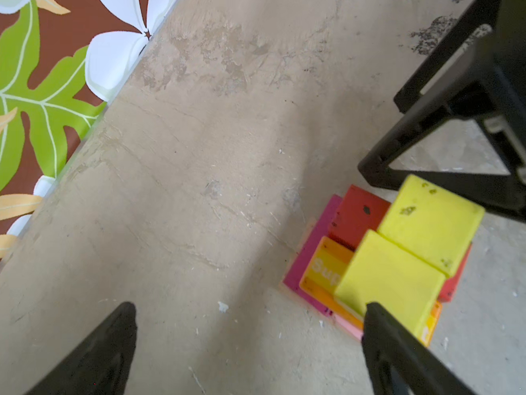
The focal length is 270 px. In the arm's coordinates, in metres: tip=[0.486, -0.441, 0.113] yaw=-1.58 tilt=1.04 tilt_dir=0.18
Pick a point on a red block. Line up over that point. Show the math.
Red block: at (361, 212)
Going straight down, the gripper lands at: (292, 330)
Error right in the picture ≈ 0.051 m
Error up in the picture ≈ 0.050 m
Picture right, in the arm's axes = (cos(yaw), sin(yaw)) = (cos(-1.58), sin(-1.58)) = (-0.009, -1.000)
Picture up, in the arm's axes = (-sin(yaw), cos(yaw)) = (1.000, -0.009)
Move = error right · picture right + error up · picture up = 0.051 · (-0.009, -1.000) + 0.050 · (1.000, -0.009) = (0.050, -0.051) m
Target = tip + move = (0.486, -0.441) + (0.050, -0.051) = (0.536, -0.492) m
Distance to move = √(0.050² + (-0.051)²) = 0.071 m
Lined up already (within 0.02 m)? 0.071 ≥ 0.02, so no
